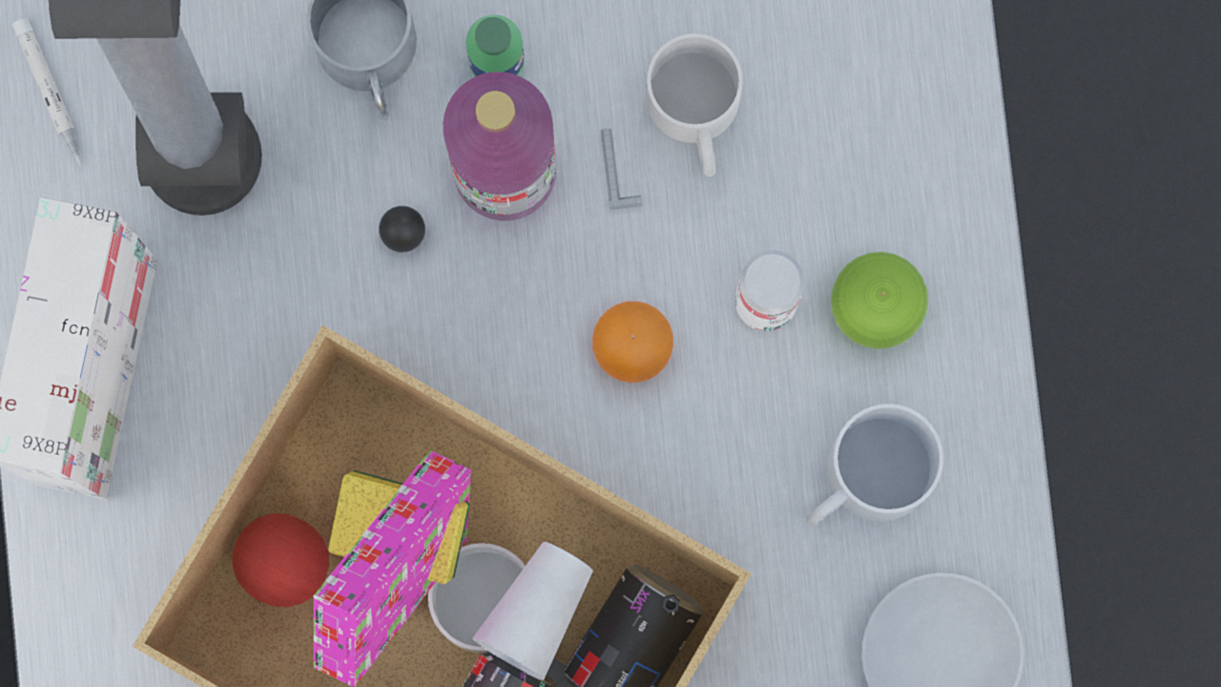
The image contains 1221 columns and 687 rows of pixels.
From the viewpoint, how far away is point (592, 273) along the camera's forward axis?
3.497 m

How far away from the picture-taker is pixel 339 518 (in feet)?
11.005

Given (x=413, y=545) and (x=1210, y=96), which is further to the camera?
(x=1210, y=96)

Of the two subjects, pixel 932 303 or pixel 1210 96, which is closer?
pixel 932 303

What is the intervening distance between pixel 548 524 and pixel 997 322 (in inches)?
16.46

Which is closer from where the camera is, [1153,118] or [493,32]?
[493,32]

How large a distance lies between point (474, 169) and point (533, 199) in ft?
0.576

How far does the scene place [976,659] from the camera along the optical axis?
3.458 meters

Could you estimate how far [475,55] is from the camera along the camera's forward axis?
3.427m

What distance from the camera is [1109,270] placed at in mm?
4344

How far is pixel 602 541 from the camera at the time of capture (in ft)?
11.383

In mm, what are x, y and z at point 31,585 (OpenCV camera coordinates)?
(-489, 204, 3468)

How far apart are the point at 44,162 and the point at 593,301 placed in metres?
0.484

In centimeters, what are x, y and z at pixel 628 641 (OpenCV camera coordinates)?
(1.4, 24.5, 337.7)

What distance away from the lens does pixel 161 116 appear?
3184 millimetres

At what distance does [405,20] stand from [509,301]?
0.846ft

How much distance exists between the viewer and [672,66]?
11.523 ft
